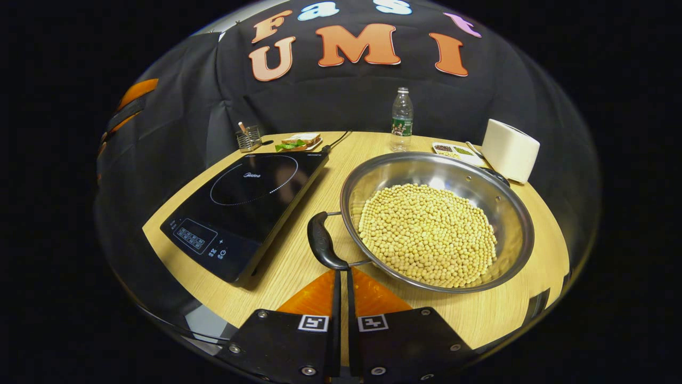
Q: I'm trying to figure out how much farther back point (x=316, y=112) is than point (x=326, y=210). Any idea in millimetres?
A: 417 mm behind.
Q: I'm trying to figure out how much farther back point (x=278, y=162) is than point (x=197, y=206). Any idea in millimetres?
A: 113 mm behind.
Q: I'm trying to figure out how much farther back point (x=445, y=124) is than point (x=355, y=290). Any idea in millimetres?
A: 505 mm behind.
